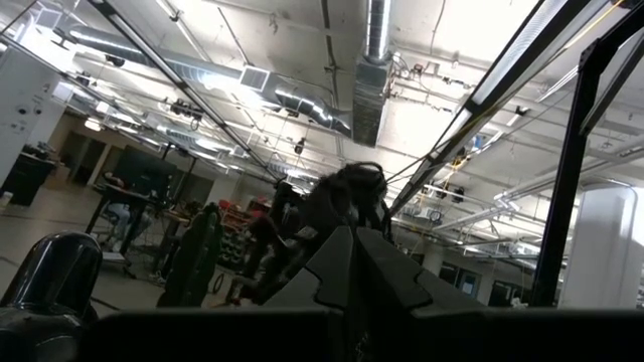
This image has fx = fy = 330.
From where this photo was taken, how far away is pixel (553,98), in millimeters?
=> It's roughly 2471 millimeters from the lens.
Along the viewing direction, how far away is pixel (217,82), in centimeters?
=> 354.3 centimeters, roughly.
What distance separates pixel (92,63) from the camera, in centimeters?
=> Around 442.6 centimeters.
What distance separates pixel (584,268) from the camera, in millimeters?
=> It's about 3087 millimeters away.
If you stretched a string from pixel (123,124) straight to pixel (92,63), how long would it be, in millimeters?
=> I'd say 867 millimeters.
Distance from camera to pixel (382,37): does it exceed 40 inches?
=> Yes
